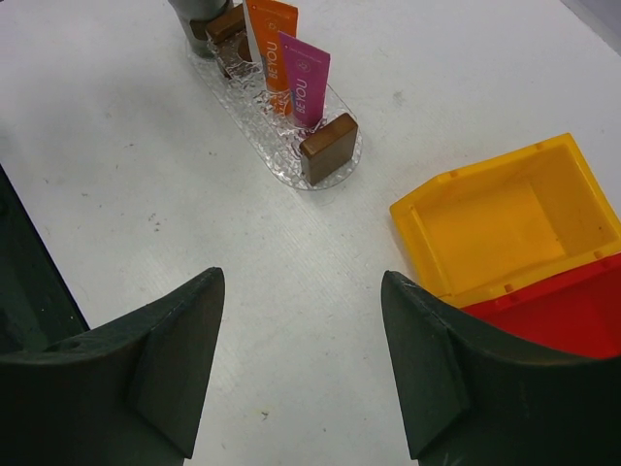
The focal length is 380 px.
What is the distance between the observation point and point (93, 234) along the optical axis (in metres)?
0.432

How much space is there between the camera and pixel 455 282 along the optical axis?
406 mm

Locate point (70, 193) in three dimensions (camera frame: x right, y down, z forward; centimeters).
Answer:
(-28.0, -4.5, 44.5)

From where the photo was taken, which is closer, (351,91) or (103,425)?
(103,425)

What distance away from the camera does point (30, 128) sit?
0.467 meters

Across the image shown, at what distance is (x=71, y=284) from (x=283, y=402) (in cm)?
26.6

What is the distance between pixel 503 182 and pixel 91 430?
1.433 feet

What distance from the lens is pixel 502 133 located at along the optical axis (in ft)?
1.475

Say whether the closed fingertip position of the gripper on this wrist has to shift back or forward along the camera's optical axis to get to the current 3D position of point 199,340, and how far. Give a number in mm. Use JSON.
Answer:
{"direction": "back", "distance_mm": 32}

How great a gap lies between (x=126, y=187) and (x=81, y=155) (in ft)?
0.244

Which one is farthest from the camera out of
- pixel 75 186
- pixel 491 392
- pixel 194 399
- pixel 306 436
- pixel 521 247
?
pixel 75 186

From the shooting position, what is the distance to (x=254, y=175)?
0.444 m

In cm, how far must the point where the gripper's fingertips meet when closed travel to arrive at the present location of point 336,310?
26.6

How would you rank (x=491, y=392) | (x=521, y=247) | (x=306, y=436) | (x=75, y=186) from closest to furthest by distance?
1. (x=491, y=392)
2. (x=306, y=436)
3. (x=521, y=247)
4. (x=75, y=186)

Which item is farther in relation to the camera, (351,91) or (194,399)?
(351,91)

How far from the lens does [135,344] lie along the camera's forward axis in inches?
2.98

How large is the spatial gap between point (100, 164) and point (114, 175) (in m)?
0.024

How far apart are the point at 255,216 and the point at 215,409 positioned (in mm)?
205

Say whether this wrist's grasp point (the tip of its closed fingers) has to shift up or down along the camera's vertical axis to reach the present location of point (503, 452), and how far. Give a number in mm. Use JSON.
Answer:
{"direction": "down", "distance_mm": 19}

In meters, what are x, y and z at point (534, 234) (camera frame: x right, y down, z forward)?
(0.248, 0.003, 0.417)

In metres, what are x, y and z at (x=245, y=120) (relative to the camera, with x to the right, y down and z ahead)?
(-0.075, -0.133, 0.459)

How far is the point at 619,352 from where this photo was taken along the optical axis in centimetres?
37.7

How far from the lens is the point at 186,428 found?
0.106 meters

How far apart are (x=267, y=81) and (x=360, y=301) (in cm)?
24.9

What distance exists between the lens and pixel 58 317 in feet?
1.344

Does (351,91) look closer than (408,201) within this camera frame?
No

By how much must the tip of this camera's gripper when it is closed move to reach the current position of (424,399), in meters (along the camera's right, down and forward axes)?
(0.033, 0.024, -0.052)
